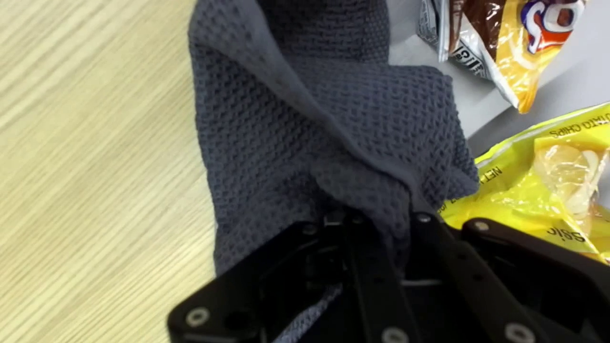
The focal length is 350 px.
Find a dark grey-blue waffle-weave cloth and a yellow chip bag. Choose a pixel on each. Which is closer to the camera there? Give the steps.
Dark grey-blue waffle-weave cloth: pixel (329, 129), depth ≈ 13.2 cm
Yellow chip bag: pixel (543, 169), depth ≈ 20.3 cm
Compare the depths: 13.2 < 20.3
Answer: dark grey-blue waffle-weave cloth
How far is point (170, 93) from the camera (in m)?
0.19
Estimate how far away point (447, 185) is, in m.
0.15
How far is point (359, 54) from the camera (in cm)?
18.2
